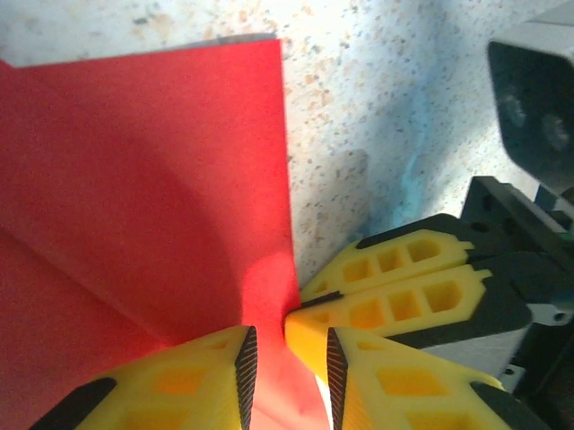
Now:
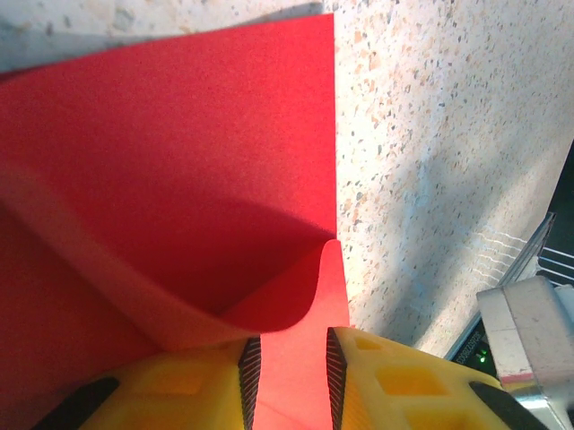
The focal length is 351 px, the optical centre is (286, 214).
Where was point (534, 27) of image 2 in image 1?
hidden
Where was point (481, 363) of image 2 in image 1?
hidden
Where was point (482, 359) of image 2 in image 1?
hidden
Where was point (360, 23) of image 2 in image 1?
[312, 67]
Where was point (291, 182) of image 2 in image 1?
[250, 206]
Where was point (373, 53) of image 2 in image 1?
[326, 91]
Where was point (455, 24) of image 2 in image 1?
[407, 60]
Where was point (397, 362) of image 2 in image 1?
on the gripper
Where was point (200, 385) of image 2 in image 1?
on the gripper
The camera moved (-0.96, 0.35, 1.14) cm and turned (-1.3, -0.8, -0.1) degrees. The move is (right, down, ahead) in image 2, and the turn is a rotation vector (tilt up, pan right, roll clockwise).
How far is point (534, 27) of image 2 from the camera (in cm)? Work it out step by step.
Same point in image 1: hidden, so can't triangulate
Depth by eye ≈ 17.9 cm
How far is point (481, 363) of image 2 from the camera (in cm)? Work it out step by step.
Same point in image 1: hidden, so can't triangulate
Depth by eye ≈ 31.9 cm
